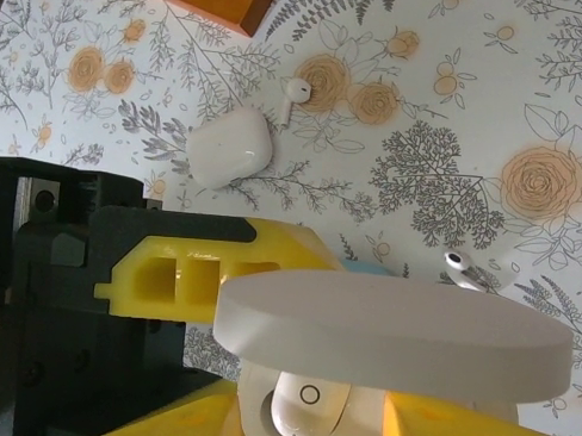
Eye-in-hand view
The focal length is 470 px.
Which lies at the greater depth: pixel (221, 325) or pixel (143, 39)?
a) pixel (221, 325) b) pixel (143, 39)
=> b)
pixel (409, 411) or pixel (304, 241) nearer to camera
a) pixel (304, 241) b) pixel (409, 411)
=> b)
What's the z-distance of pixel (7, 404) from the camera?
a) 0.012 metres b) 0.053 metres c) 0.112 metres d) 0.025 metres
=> c)
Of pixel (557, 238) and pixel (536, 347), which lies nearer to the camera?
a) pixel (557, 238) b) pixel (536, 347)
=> b)
